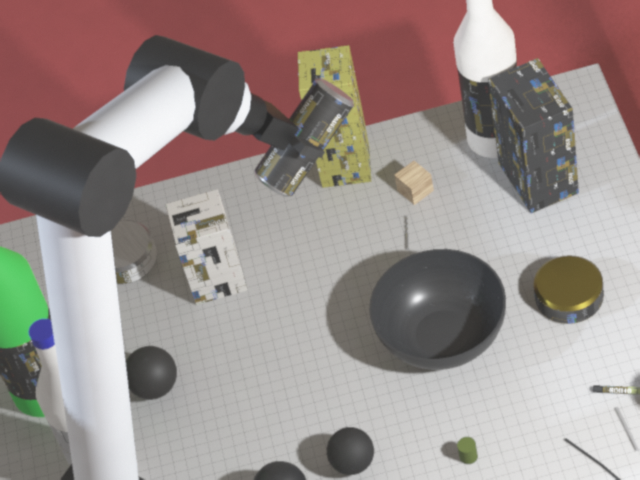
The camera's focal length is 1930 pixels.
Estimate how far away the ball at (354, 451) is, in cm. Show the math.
Physical size ≈ 5.5 cm
Edges: (326, 451), (373, 451)
Size in pixels = 373 - 326 = 47 px
Distance from the camera = focal length × physical size / size in pixels = 1930 × 5.5 / 47 = 225.9 cm
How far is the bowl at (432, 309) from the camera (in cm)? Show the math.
Physical size ≈ 16.5 cm
Edges: (369, 309), (505, 309)
Size in pixels = 505 - 369 = 136 px
Distance from the camera = focal length × physical size / size in pixels = 1930 × 16.5 / 136 = 234.2 cm
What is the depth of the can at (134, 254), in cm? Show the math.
Physical size ≈ 7.9 cm
Edges: (131, 221), (137, 279)
Size in pixels = √((137 - 131)² + (279 - 221)²) = 58 px
Distance from the camera = focal length × physical size / size in pixels = 1930 × 7.9 / 58 = 262.9 cm
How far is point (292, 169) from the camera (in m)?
2.183
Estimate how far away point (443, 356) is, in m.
2.358
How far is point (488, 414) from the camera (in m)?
2.304
